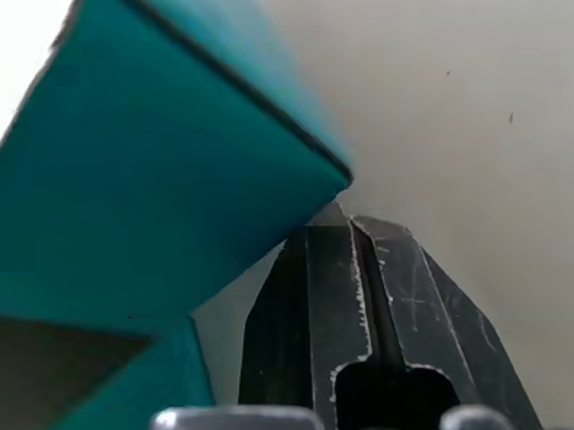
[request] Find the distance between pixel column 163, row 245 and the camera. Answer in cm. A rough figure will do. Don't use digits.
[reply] seven centimetres
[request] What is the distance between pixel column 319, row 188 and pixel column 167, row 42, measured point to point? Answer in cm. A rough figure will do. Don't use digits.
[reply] three centimetres
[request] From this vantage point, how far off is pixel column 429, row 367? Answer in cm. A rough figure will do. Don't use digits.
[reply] six centimetres
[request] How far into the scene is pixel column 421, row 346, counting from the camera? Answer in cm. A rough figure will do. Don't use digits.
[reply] six centimetres
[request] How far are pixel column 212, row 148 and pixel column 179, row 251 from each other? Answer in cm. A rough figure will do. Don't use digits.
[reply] two centimetres
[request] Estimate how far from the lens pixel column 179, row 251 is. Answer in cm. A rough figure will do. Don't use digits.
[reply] seven centimetres
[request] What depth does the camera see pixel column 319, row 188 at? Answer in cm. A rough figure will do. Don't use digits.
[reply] seven centimetres
